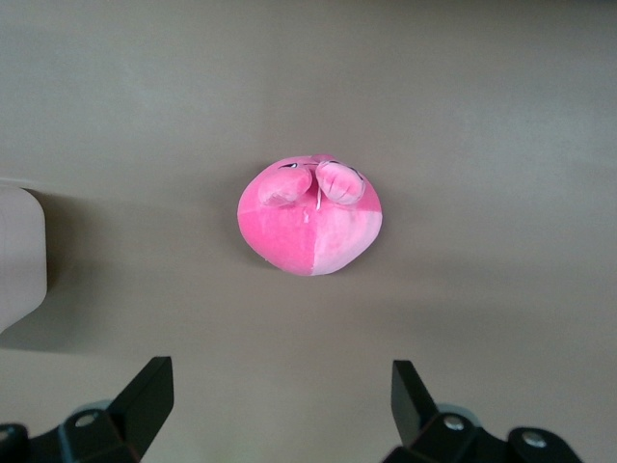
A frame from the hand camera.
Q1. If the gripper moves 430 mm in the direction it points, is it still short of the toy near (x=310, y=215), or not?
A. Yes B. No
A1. B

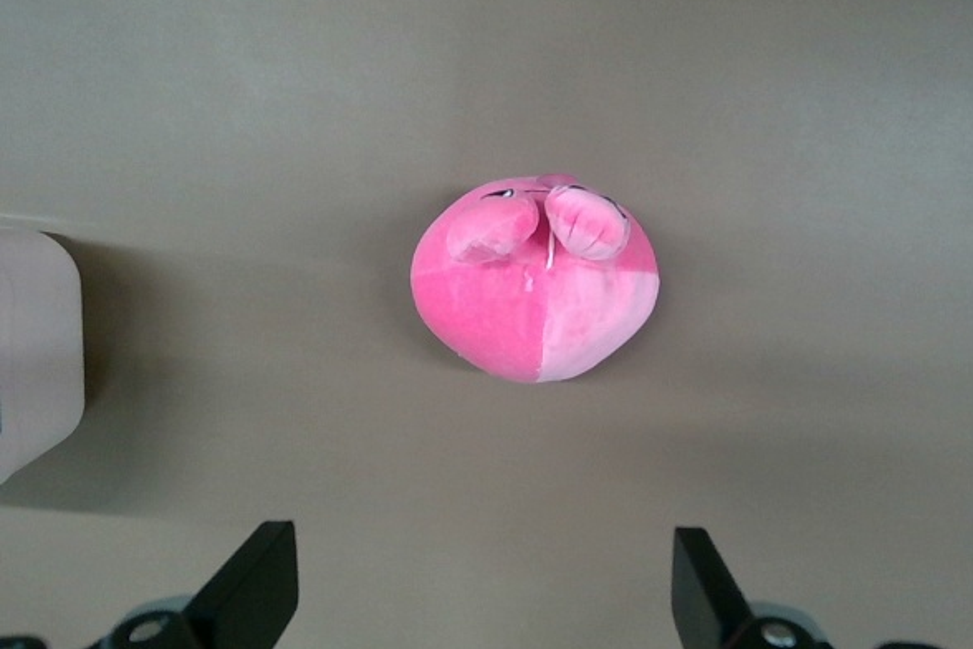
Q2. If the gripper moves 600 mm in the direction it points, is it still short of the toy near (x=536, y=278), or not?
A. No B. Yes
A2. A

